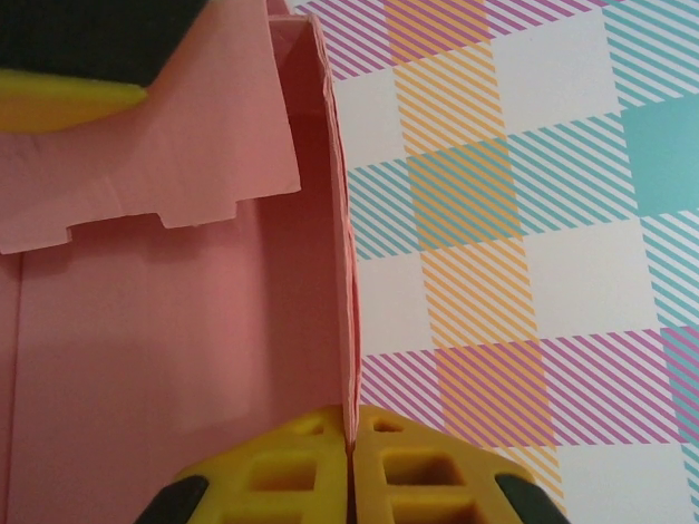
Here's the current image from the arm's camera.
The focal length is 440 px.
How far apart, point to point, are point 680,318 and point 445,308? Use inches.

6.8 in

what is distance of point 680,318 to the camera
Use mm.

329 mm

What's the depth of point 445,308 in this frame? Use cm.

38.1 cm

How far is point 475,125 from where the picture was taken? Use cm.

37.9 cm

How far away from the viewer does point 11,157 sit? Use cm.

9.7 cm

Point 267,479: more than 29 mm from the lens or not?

yes

